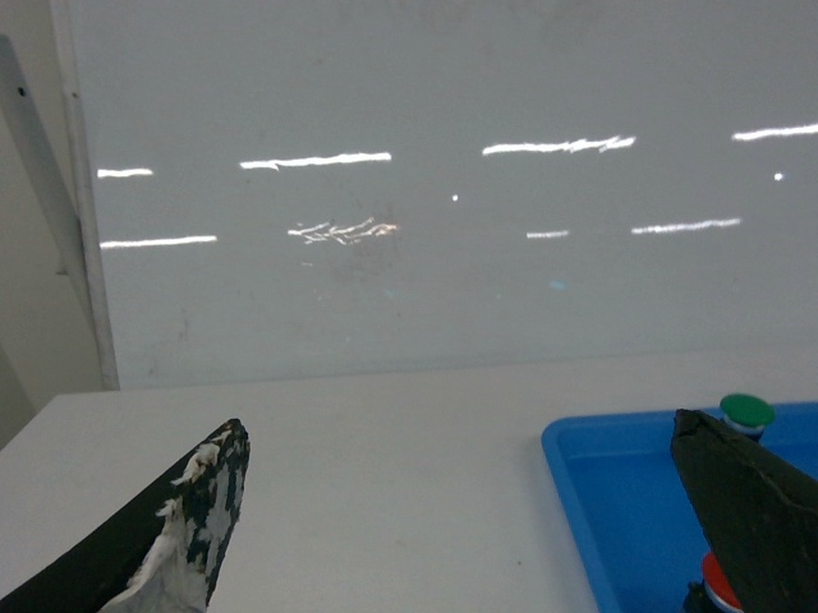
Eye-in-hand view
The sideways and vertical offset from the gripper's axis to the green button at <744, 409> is 24.7 centimetres to the right and 19.0 centimetres down.
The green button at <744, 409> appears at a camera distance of 40.0 centimetres.
